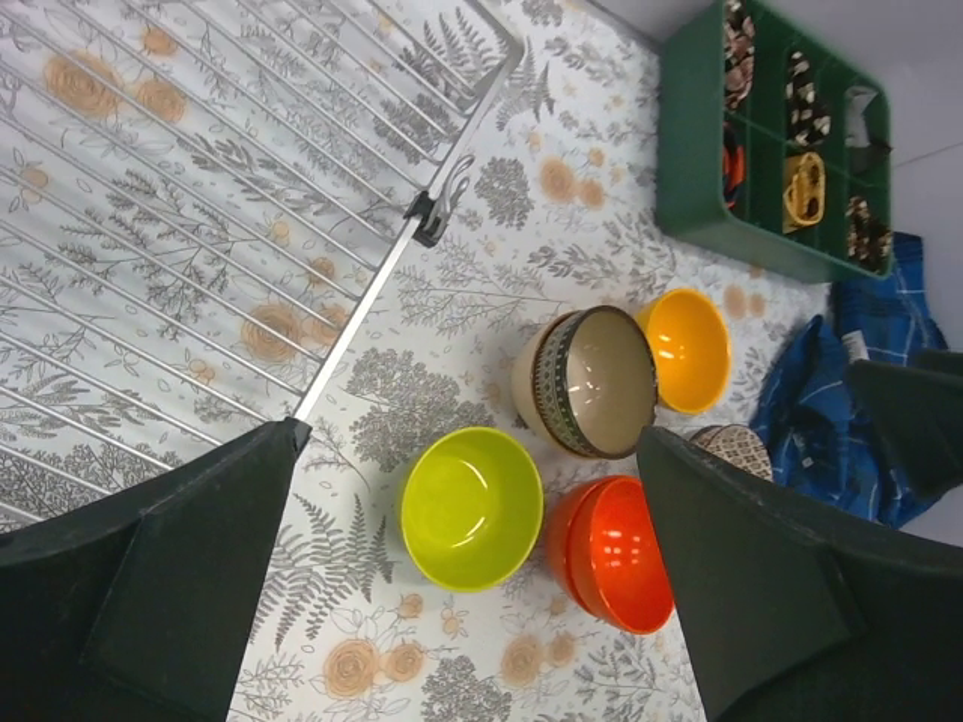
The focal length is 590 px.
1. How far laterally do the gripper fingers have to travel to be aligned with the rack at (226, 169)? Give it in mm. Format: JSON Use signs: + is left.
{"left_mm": 158}
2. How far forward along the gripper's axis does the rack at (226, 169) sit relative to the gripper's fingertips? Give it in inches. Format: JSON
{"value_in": 10.1}
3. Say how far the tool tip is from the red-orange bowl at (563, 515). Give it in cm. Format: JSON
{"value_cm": 32.2}
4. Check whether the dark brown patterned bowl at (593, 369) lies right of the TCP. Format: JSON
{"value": true}
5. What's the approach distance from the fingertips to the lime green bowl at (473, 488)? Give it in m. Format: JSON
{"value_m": 0.137}
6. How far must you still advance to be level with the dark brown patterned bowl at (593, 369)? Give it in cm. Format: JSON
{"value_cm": 20.1}
